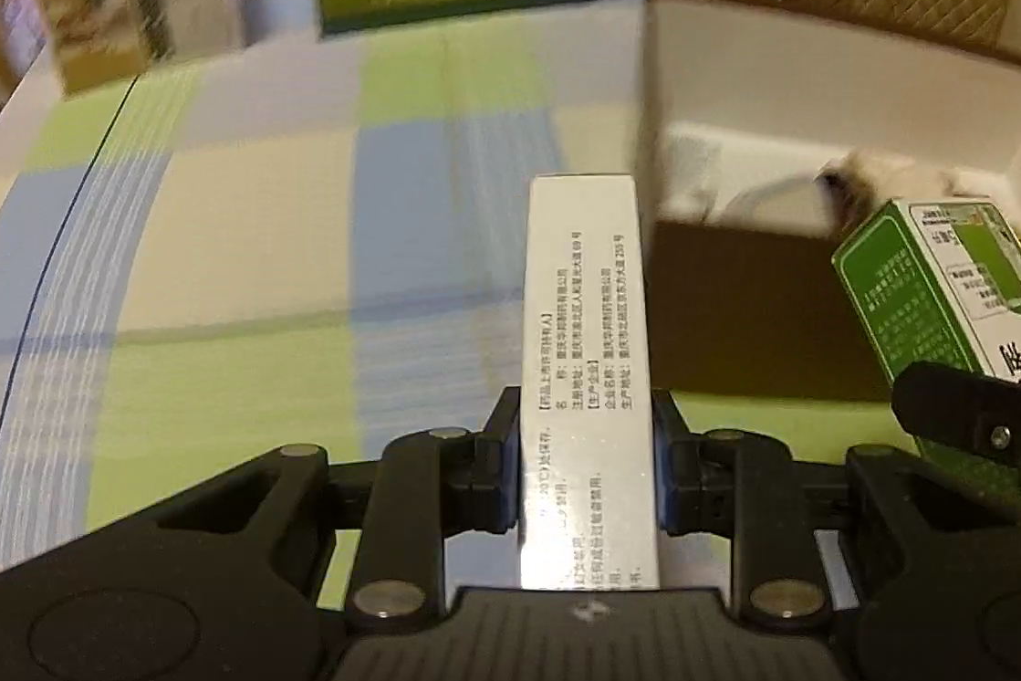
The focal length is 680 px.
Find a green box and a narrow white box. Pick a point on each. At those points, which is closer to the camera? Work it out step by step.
Green box: at (940, 281), depth ~ 15.8 cm
Narrow white box: at (590, 525), depth ~ 11.7 cm
Compare the depths: 11.7 < 15.8
Closer: narrow white box
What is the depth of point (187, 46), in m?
0.510
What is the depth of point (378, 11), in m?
0.571
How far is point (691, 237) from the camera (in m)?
0.267
